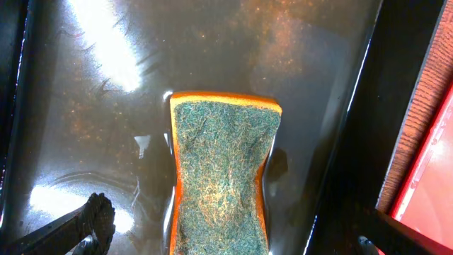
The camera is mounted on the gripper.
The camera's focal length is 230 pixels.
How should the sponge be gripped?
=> Close the fingers gently on its two long sides, since it is likely to be soft.
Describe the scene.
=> A sponge with a dark green scouring top and an orange body lies in a dark, shiny tray or pan. Black gripper fingers show at the bottom left and bottom right corners. On the right, past the tray's black rim, there is a reddish-brown surface and a bright red object.
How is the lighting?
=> Bright, with glare on the shiny surface
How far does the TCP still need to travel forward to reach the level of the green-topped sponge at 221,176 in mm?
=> 22
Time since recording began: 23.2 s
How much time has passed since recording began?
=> 23.2 seconds
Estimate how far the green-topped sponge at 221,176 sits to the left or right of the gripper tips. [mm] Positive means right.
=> -3
